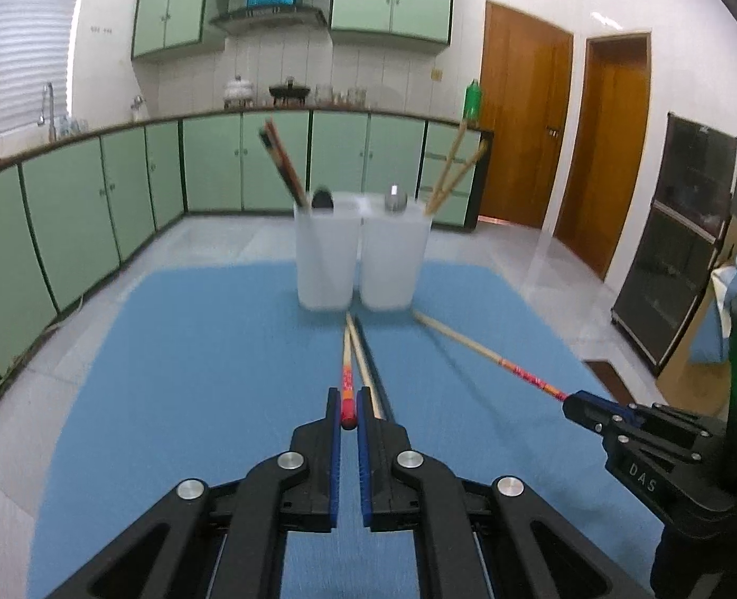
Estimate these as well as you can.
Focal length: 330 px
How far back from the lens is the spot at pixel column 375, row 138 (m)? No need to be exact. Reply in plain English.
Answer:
Somewhere near 1.9 meters.
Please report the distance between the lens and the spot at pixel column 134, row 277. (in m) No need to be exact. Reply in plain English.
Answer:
1.3 meters.
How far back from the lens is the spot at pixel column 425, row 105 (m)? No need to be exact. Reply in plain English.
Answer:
About 2.2 meters from the camera.
